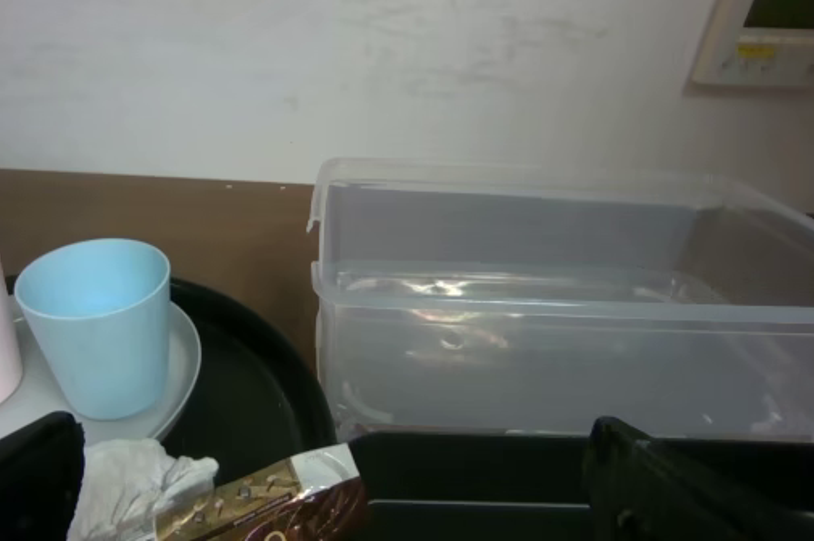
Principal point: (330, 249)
Estimate the camera-relative 3D coordinates of the blue cup. Units: centimetres. Axes: x right, y down, z forward.
Answer: (-14.0, 2.3, 31.0)
